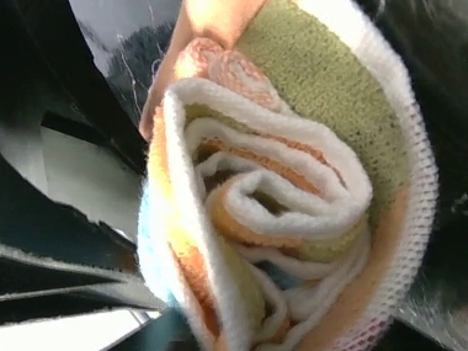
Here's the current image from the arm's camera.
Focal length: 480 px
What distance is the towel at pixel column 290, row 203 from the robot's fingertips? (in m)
0.060
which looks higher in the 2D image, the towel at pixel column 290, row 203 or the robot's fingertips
the towel at pixel column 290, row 203
